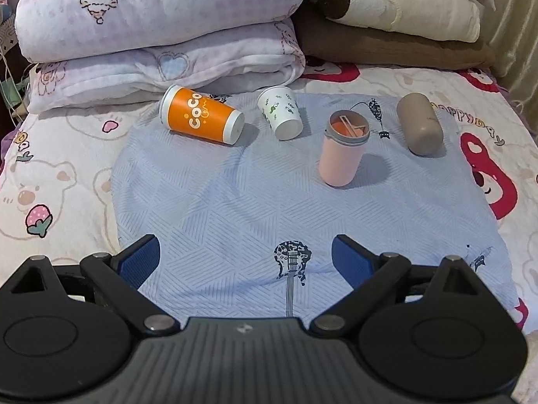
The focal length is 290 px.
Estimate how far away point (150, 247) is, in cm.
12.7
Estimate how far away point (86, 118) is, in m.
0.580
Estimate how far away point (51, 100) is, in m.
0.529
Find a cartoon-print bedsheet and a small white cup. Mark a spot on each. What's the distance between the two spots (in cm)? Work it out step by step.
Cartoon-print bedsheet: at (56, 179), depth ≈ 47.8 cm
Small white cup: at (279, 112), depth ≈ 46.9 cm
Difference in the image plane ≈ 43.5 cm
Depth difference = 47.8 - 46.9 = 0.9 cm
Distance = √(difference in the image plane² + depth difference²) = √(43.5² + 0.9²) = 43.5 cm
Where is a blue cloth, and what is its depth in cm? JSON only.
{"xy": [239, 210], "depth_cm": 41.3}
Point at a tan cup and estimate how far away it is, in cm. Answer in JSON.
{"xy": [419, 129], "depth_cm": 42.6}
